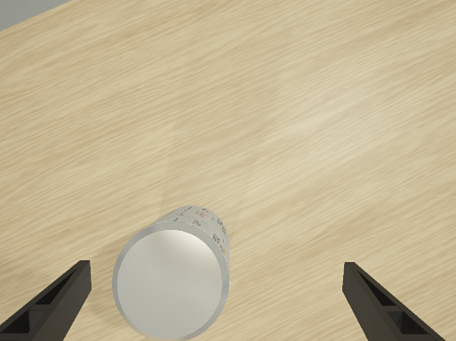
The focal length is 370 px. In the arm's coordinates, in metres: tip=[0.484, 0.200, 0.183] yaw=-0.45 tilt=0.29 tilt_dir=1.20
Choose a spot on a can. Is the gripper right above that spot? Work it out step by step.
Can: pixel (174, 275)
Going straight down, the gripper lands at: (224, 219)
Gap right in the image ≈ -0.026 m
Gap up in the image ≈ -0.016 m
Image right, in the arm's axes = (cos(yaw), sin(yaw)) = (cos(-0.45), sin(-0.45)) = (0.900, -0.435)
Image up, in the arm's axes = (-sin(yaw), cos(yaw)) = (0.435, 0.900)
Move = gap right · image right + gap up · image up = -0.026 · (0.900, -0.435) + (-0.016) · (0.435, 0.900) = (-0.030, -0.003) m
New position = tip + move = (0.484, 0.200) + (-0.030, -0.003) = (0.454, 0.197) m
Distance to move = √((-0.030)² + (-0.003)²) = 0.030 m
Lined up (within 0.02 m)? 0.030 ≥ 0.02, so no
